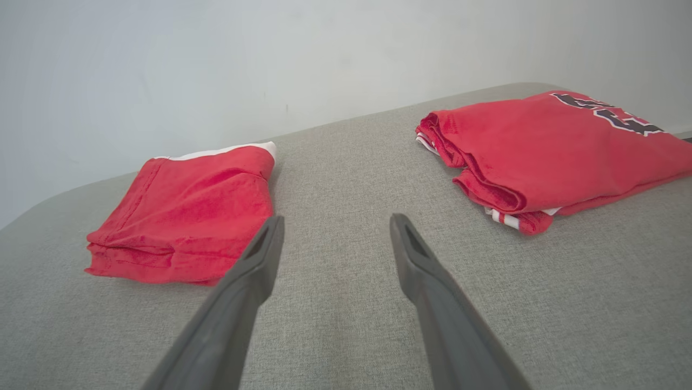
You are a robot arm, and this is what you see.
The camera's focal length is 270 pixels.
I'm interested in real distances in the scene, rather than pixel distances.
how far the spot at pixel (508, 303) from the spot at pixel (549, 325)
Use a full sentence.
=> The 3D distance between the spot at pixel (508, 303) and the spot at pixel (549, 325) comes to 0.024 m.
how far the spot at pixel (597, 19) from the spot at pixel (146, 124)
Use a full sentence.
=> The 3D distance between the spot at pixel (597, 19) and the spot at pixel (146, 124) comes to 0.978 m.
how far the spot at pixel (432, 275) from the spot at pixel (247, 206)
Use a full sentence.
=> The 3D distance between the spot at pixel (432, 275) and the spot at pixel (247, 206) comes to 0.215 m.
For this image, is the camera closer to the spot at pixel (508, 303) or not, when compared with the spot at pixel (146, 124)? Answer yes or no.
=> yes
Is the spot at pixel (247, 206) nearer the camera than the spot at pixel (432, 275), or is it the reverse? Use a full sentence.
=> Of the spot at pixel (247, 206) and the spot at pixel (432, 275), the lower depth value goes to the spot at pixel (432, 275).
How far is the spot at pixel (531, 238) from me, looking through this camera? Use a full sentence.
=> Along the camera's viewing axis, the spot at pixel (531, 238) is 0.195 m out.
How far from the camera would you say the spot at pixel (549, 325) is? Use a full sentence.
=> Judging by eye, the spot at pixel (549, 325) is 0.155 m from the camera.
